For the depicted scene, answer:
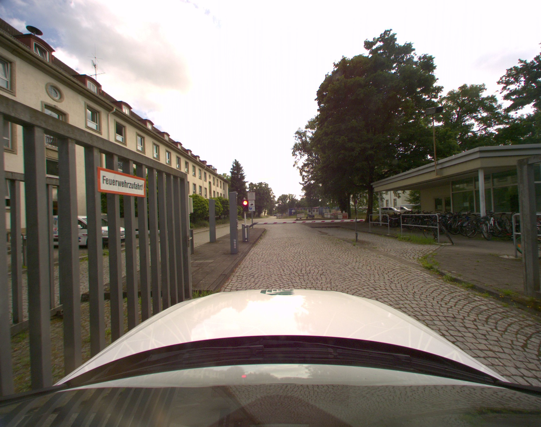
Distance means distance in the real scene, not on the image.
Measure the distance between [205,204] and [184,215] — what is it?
24723 millimetres

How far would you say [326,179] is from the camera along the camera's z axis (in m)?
22.3

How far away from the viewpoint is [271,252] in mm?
7823

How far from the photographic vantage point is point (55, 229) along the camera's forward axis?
1.36 meters

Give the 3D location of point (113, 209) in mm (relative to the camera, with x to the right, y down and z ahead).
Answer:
(-1530, -26, 1921)

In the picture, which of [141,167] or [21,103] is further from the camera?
[141,167]

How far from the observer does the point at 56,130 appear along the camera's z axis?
4.61 ft

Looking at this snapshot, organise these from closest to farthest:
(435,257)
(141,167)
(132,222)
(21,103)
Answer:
(21,103) < (132,222) < (141,167) < (435,257)

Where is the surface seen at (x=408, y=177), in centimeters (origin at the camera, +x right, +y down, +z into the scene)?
(880, -227, 1327)

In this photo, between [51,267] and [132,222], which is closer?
[51,267]

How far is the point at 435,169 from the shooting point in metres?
10.7

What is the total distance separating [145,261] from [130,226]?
46 cm

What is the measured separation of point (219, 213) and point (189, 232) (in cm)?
3177

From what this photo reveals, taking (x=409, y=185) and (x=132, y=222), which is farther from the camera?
(x=409, y=185)

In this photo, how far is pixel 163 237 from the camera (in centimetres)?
267

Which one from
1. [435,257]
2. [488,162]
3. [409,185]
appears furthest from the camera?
[409,185]

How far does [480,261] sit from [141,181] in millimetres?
7388

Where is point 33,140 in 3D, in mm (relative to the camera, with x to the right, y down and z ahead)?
(-1560, -462, 1310)

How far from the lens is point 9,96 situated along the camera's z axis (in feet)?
3.72

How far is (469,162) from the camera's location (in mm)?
8990

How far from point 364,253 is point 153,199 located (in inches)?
269

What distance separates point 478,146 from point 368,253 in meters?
6.79

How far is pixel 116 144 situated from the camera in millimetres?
1907
